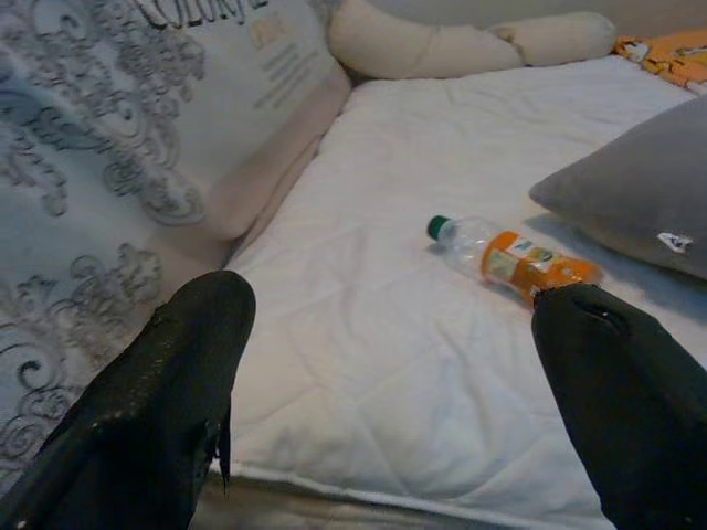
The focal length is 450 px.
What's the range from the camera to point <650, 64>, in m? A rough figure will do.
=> roughly 0.99 m
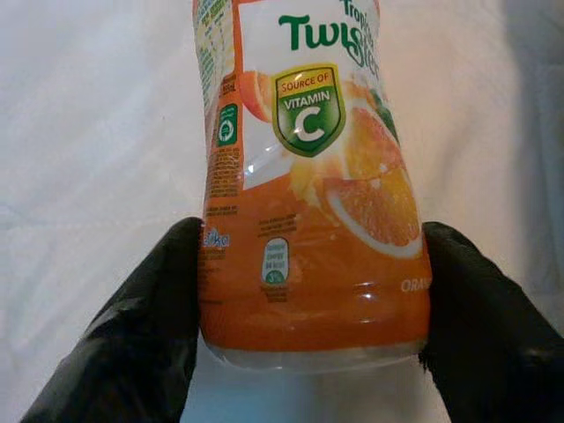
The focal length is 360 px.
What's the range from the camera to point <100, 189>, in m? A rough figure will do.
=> roughly 0.12 m
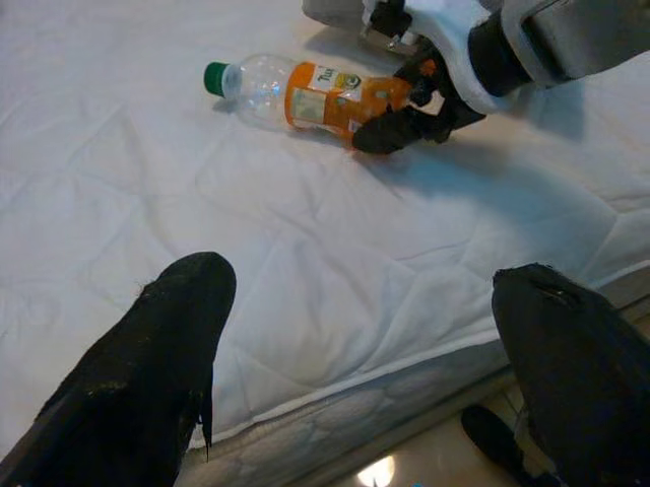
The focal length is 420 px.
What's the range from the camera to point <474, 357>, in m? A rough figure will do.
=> roughly 0.39 m
